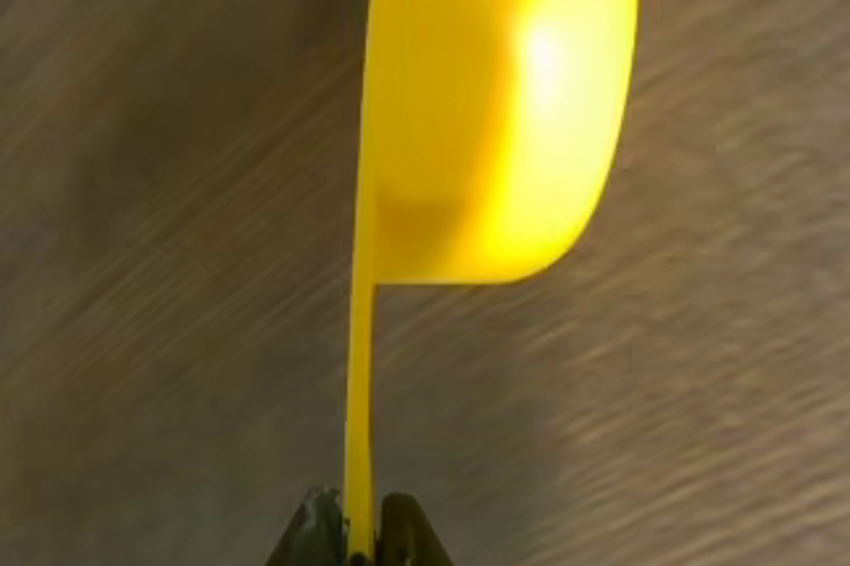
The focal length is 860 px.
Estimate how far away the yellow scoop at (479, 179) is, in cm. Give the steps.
True size ≈ 3.2 cm
Edge pixels: (360, 169), (601, 191)
Size in the image = √((601 − 360)² + (191 − 169)²) = 242 px
Depth = focal length × true size / size in the image = 860 × 3.2 / 242 = 11.4 cm
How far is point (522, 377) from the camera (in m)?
0.15
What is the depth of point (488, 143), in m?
0.10
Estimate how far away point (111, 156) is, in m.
0.20
